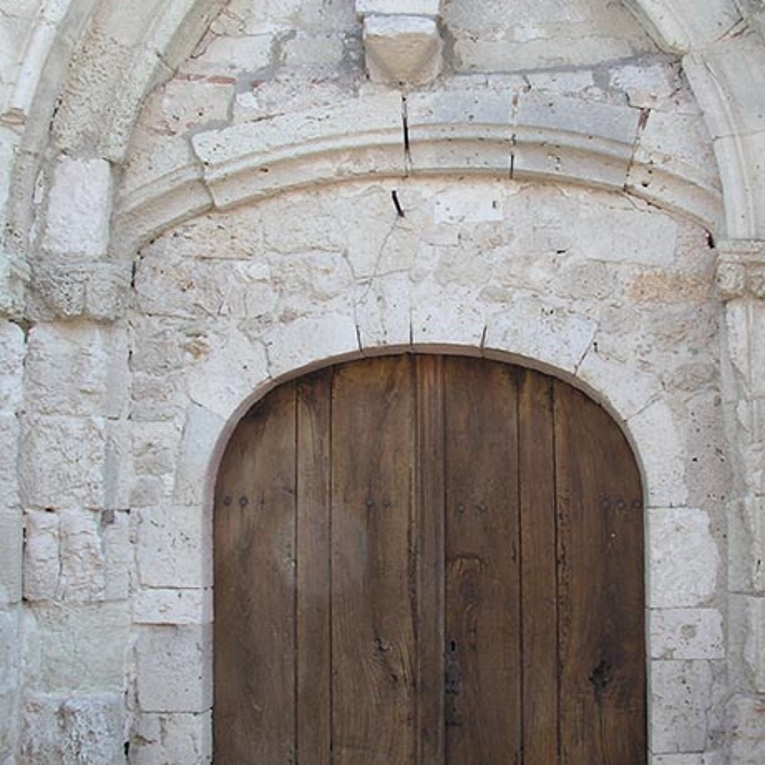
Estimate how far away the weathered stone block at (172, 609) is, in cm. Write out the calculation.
Edge pixels: (134, 606), (211, 607)
True size ≈ 30.2 cm
Apparent size = √((211 − 134)² + (607 − 606)²) = 77 px
Focal length ≈ 1380 px
Distance = focal length × true size / apparent size = 1380 × 30.2 / 77 = 541.2 cm
